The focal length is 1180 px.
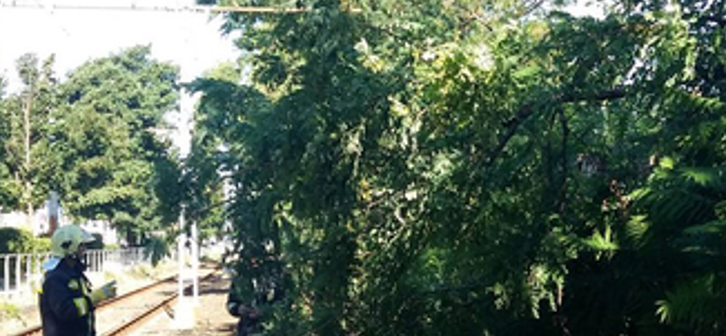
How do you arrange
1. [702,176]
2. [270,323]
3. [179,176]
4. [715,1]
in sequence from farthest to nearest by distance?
[179,176] → [270,323] → [715,1] → [702,176]

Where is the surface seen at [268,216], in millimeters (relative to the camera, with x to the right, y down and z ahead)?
(-701, 368, 8767)

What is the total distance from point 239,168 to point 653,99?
3.81 meters

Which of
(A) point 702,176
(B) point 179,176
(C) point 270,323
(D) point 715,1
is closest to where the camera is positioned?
(A) point 702,176

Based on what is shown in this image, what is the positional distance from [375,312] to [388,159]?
1083 millimetres

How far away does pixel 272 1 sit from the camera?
27.4ft

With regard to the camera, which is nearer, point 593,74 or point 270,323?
point 593,74

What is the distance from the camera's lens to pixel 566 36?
7.40 metres

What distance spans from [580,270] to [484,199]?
105 centimetres

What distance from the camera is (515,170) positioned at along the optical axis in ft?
25.6

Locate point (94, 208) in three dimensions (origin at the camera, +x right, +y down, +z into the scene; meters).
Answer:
(-12.21, 1.86, 54.05)

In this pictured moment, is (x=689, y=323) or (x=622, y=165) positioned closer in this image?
(x=689, y=323)

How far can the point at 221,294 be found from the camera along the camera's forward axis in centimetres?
4011

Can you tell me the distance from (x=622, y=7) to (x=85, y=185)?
159 feet

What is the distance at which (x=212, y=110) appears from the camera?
9515mm

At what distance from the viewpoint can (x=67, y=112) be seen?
174 ft

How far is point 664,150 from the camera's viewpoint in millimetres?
6946

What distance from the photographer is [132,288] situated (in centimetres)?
4764

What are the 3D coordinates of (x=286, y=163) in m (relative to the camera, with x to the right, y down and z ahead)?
(-0.53, -0.03, 8.27)

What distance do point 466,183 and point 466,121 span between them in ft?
1.36

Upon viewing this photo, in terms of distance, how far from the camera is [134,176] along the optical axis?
175 feet

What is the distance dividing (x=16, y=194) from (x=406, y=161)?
31050mm

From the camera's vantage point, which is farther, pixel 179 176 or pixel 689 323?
pixel 179 176
